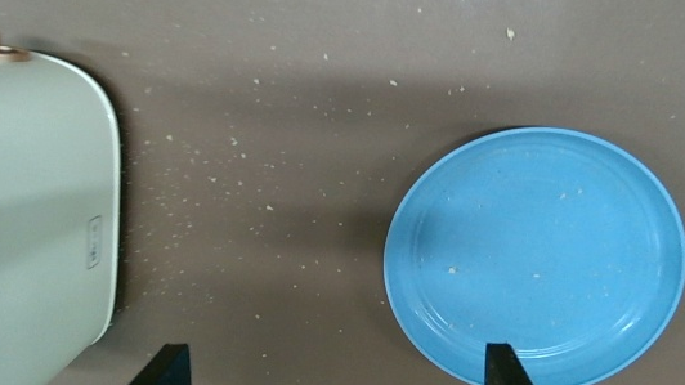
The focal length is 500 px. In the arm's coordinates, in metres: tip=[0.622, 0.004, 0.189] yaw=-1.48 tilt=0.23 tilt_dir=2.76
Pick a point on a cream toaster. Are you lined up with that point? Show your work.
Cream toaster: at (18, 224)
Spot straight below the gripper: (386, 171)
Offset right in the image ≈ -0.192 m
Offset up in the image ≈ 0.002 m
Image right, in the arm's axes = (cos(yaw), sin(yaw)) = (cos(-1.48), sin(-1.48)) = (0.091, -0.996)
Image up, in the arm's axes = (-sin(yaw), cos(yaw)) = (0.996, 0.091)
Move = offset right * image right + offset up * image up = -0.192 * (0.091, -0.996) + 0.002 * (0.996, 0.091) = (-0.015, 0.191) m
Goal = tip + move = (0.622, 0.004) + (-0.015, 0.191) = (0.607, 0.195) m
Length of the move = sqrt((-0.015)^2 + 0.191^2) = 0.192 m
Lined up (within 0.02 m)? 0.192 >= 0.02, so no
